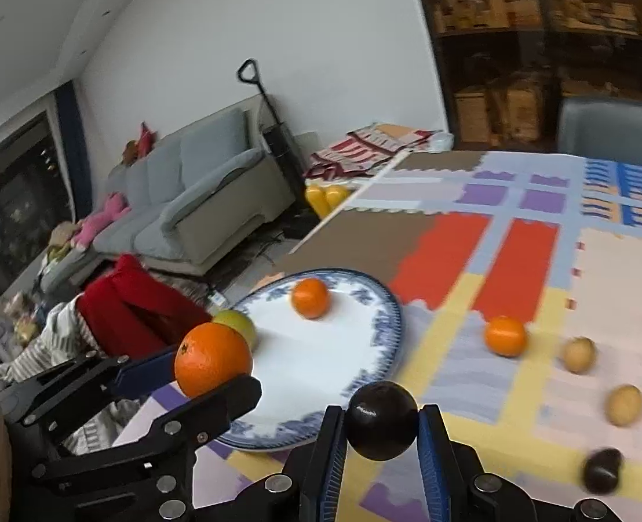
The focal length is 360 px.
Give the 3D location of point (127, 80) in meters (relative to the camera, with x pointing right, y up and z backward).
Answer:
(-1.900, 1.782, -2.753)

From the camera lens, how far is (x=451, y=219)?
432 mm

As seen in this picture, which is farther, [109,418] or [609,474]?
[109,418]

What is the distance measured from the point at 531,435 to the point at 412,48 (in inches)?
63.97

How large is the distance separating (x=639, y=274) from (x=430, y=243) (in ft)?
0.785

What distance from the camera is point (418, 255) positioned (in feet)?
1.276

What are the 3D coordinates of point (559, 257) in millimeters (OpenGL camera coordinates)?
(240, 12, -307)

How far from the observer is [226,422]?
137mm

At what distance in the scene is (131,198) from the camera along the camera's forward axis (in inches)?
128.50

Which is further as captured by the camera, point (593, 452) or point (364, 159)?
point (364, 159)

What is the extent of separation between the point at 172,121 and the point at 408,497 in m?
3.194

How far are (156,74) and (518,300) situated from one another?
10.362 ft

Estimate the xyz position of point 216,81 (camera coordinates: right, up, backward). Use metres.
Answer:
(-0.747, 1.241, -2.171)

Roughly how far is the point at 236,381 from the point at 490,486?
0.382 feet

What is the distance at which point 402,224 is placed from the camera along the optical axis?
18.02 inches

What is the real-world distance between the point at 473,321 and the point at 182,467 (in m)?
0.256

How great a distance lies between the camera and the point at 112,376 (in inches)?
6.19

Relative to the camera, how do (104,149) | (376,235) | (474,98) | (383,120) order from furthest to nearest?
(104,149) > (383,120) > (474,98) > (376,235)

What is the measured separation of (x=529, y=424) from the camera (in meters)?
0.188

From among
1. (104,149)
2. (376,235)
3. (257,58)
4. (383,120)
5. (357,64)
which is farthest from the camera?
(104,149)

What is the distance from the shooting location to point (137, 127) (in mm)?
3113

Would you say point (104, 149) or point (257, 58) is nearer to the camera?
point (257, 58)

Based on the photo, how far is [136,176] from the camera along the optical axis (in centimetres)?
313.4
